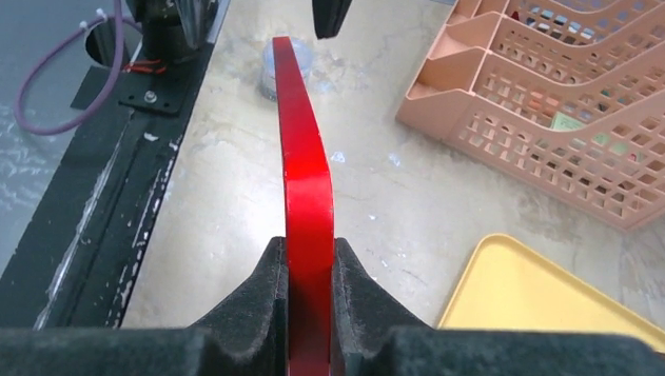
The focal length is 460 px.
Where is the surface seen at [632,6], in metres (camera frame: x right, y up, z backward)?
(0.390, 0.236, -0.609)

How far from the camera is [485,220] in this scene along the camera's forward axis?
54.0 centimetres

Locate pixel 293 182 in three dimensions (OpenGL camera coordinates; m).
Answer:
(-0.010, 0.001, -0.111)

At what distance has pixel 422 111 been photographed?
1.841 feet

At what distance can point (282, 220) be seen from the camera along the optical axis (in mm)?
489

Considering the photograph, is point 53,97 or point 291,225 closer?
point 291,225

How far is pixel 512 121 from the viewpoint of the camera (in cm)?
52.0

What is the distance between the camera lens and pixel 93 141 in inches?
19.05

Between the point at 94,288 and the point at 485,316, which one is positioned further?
the point at 485,316

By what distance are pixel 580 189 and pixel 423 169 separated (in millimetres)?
187

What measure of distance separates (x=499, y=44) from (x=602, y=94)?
15.5cm

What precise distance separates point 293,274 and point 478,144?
1.651ft

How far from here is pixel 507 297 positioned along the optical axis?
1.613 feet

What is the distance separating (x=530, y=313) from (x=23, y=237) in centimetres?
51.3

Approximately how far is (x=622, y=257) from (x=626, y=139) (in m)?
0.159

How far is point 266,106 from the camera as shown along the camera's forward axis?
22.16 inches

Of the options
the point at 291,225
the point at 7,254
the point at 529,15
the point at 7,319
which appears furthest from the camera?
the point at 529,15

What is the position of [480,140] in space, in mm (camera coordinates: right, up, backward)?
(180, 58, -569)

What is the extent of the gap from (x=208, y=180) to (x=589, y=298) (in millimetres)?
440

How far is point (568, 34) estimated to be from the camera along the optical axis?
0.665 metres

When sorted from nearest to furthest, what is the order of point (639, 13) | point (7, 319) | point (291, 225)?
point (291, 225) → point (7, 319) → point (639, 13)

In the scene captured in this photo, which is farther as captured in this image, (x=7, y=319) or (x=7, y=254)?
(x=7, y=254)

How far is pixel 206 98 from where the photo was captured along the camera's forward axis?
21.69 inches
